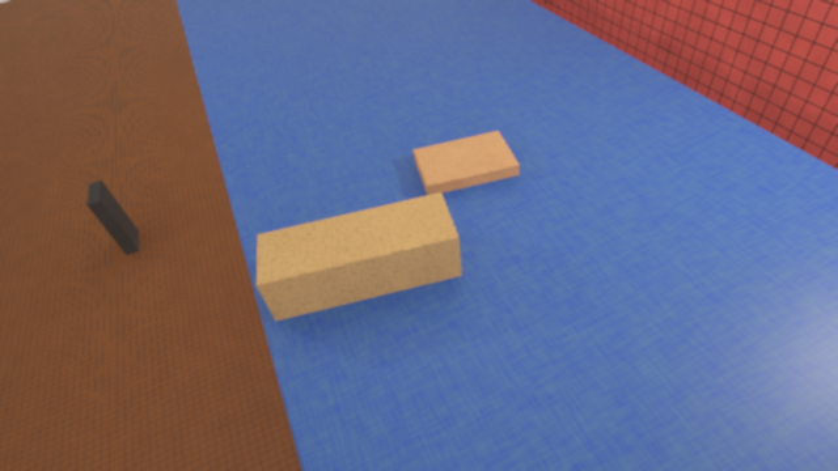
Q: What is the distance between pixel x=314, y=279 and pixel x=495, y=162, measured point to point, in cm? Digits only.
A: 23.3
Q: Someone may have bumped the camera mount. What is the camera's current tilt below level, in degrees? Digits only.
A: 45
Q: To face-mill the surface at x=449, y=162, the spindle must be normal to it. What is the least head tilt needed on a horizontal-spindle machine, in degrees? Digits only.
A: 90
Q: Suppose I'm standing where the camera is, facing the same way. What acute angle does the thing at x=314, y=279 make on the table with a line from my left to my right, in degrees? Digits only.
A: 12
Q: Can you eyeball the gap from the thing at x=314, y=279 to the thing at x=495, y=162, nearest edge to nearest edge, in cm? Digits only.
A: 5.5
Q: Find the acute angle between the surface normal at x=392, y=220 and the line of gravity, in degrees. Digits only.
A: 0
